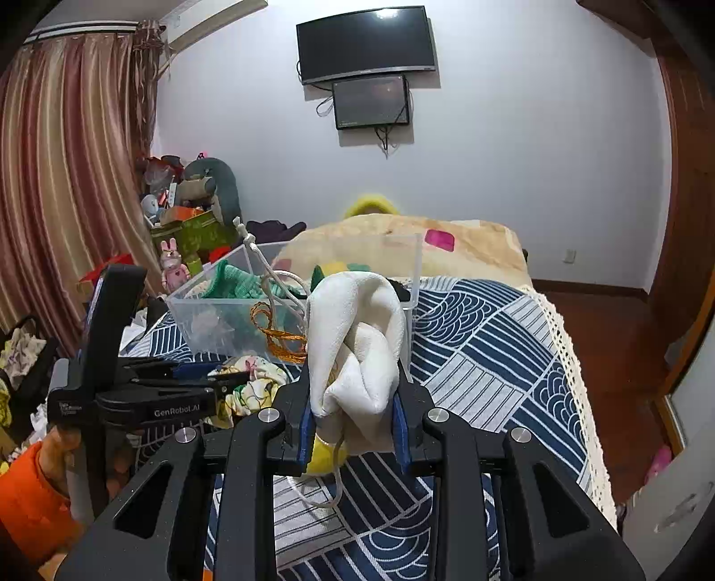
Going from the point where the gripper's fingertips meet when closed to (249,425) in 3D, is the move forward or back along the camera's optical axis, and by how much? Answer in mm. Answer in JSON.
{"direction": "back", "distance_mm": 59}

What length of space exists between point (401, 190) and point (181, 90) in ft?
5.990

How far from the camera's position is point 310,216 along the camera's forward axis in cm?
167.4

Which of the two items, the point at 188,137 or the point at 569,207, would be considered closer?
the point at 569,207

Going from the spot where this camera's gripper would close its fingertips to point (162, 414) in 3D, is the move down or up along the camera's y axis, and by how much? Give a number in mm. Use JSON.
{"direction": "down", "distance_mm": 31}

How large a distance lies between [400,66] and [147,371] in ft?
5.114

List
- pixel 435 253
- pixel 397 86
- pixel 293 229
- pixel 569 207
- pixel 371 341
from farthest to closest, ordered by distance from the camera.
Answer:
pixel 569 207 → pixel 397 86 → pixel 293 229 → pixel 435 253 → pixel 371 341

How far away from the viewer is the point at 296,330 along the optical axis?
21.0 cm

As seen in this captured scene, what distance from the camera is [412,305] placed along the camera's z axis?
183 mm

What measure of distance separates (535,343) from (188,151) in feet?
7.403

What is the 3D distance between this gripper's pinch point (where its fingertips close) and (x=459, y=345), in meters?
0.134

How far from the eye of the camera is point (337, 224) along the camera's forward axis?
84.8cm

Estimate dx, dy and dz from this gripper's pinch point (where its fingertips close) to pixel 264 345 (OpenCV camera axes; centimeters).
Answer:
(-7.9, 0.9, 11.6)

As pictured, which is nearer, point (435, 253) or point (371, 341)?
point (371, 341)

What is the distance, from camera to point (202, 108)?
1411 mm

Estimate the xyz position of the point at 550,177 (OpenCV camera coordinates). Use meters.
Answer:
(1.140, -0.676, 1.145)

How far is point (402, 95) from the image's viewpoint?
43.69 inches

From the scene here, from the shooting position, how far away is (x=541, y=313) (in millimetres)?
247

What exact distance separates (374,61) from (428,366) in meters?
1.515

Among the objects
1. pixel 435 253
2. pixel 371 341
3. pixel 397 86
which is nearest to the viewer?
pixel 371 341

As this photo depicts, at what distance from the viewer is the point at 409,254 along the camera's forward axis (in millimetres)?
326

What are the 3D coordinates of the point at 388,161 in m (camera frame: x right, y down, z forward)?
(0.217, -0.748, 1.386)

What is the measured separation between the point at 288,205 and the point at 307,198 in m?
0.148

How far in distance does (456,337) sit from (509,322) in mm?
56

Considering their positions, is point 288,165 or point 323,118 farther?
point 288,165

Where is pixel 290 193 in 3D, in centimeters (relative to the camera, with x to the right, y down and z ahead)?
(-36.6, -64.7, 162.1)

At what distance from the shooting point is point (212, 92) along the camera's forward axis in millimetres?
1337
